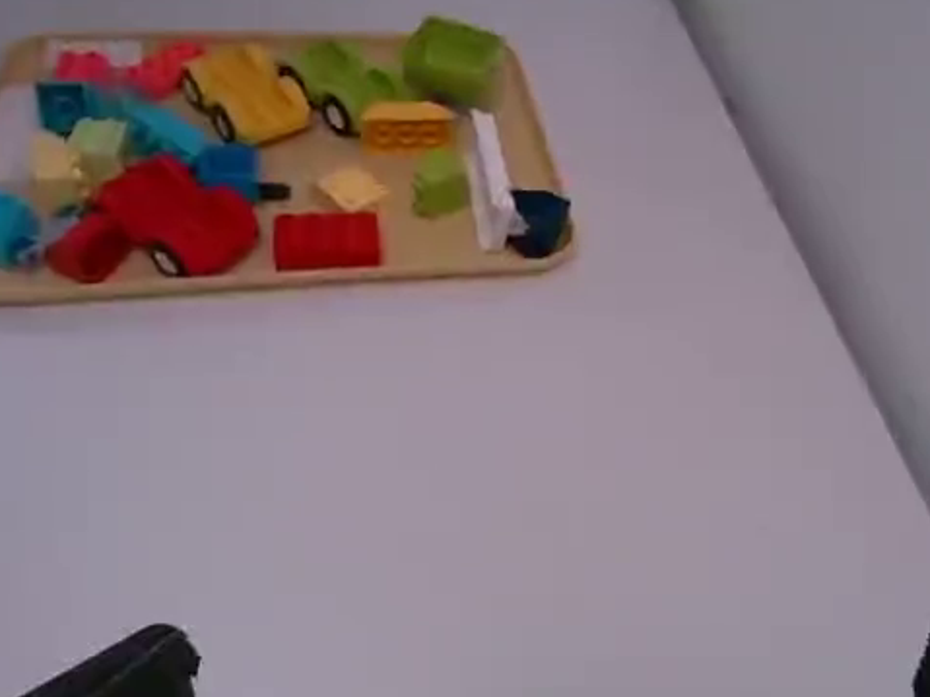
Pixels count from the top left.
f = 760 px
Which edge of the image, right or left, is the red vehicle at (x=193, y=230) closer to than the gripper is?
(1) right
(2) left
(2)
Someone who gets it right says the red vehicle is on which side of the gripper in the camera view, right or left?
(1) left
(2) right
(1)
